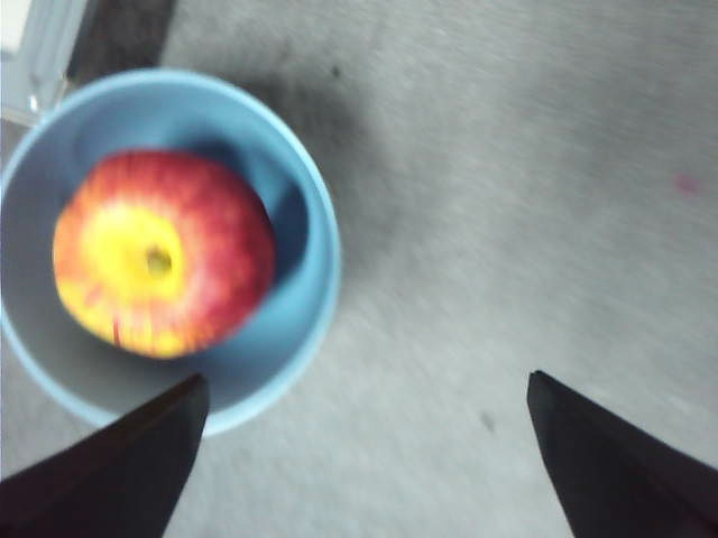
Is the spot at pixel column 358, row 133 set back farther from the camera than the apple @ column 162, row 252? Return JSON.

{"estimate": true}

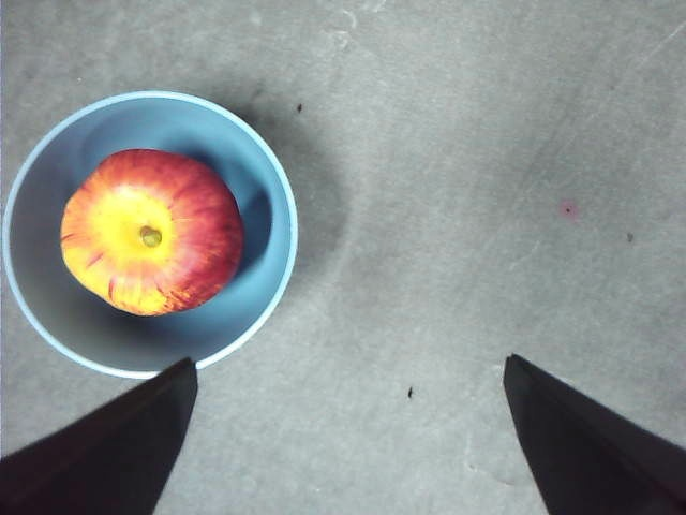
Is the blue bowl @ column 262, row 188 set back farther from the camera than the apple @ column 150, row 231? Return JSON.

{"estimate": true}

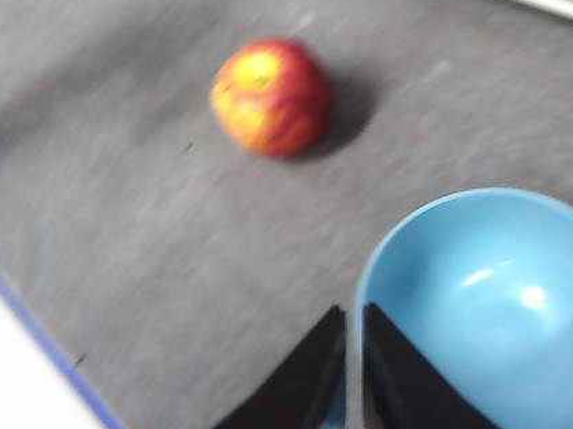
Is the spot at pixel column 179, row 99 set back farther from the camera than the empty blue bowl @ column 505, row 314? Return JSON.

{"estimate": true}

